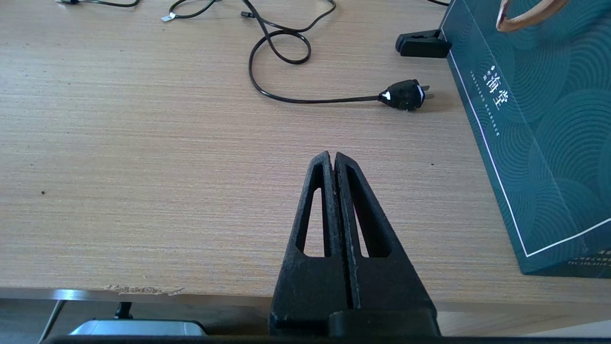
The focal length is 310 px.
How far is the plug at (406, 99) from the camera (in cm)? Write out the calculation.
True size ≈ 3.3 cm
Edge pixels: (401, 82), (410, 110)
Size in the image = √((410 − 401)² + (110 − 82)²) = 29 px
Depth = focal length × true size / size in the image = 310 × 3.3 / 29 = 35.3 cm
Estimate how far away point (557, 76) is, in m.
0.23
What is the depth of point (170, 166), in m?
0.30
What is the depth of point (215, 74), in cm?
36.3
